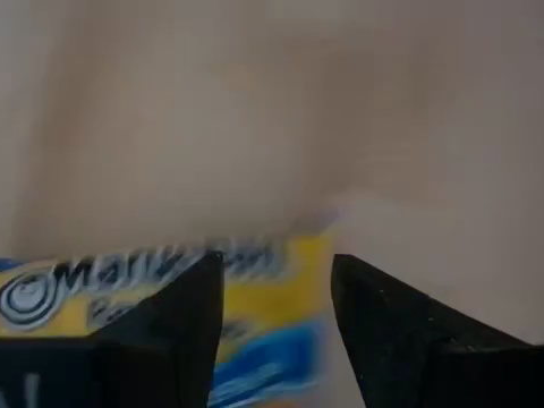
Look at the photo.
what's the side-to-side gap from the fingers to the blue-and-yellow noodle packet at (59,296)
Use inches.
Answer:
Approximately 3.0 in left.
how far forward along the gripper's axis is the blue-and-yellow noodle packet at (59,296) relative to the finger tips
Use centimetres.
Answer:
1.3 cm from the fingertips.
